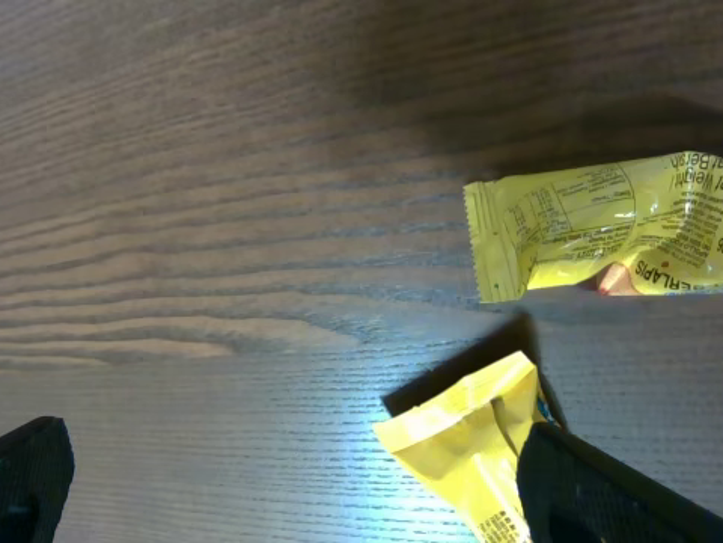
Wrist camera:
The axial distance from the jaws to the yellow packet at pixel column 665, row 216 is 64 millimetres.
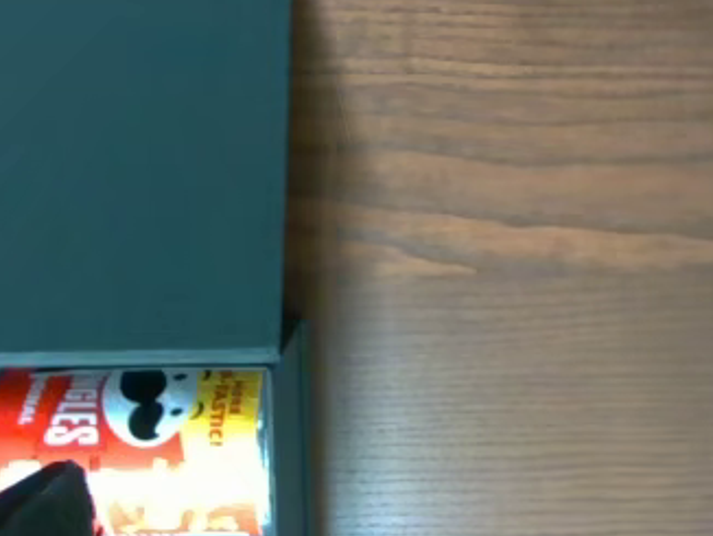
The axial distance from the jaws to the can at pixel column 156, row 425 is 121 millimetres.
